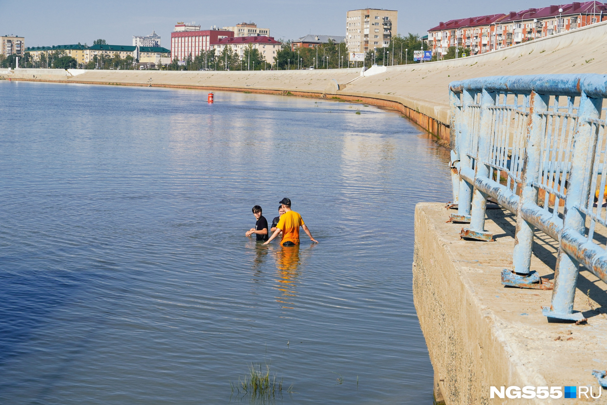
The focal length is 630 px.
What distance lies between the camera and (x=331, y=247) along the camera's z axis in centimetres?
1226

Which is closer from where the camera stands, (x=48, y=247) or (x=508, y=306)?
(x=508, y=306)

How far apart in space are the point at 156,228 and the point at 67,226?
189 centimetres

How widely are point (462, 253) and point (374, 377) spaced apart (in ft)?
7.55

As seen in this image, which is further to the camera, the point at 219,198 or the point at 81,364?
the point at 219,198

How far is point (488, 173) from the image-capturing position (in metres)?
5.49

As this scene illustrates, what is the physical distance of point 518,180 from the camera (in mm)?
4441

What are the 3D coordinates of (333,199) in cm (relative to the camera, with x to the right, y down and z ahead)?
(81, -7, 1731)

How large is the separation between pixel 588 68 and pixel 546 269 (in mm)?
34987

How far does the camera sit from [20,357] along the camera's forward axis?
7074 mm

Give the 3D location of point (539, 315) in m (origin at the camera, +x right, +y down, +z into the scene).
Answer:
(1.39, 0.67, 3.74)

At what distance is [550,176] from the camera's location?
4.17m

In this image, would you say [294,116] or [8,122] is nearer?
[8,122]

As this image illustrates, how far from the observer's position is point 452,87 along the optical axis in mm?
6617

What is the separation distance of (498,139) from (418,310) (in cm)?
228

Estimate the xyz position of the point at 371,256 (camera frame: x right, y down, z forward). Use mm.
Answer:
(1222, 975, 11438)

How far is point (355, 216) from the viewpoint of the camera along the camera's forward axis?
594 inches

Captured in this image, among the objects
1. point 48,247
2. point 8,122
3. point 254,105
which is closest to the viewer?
point 48,247

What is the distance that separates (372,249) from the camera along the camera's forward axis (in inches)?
472

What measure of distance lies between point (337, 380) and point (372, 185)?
44.3 feet

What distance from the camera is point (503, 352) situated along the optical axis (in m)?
3.21

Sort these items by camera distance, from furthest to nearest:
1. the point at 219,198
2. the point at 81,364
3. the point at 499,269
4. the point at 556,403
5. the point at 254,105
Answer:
the point at 254,105 > the point at 219,198 > the point at 81,364 > the point at 499,269 > the point at 556,403

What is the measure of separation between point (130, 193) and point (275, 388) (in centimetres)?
1215
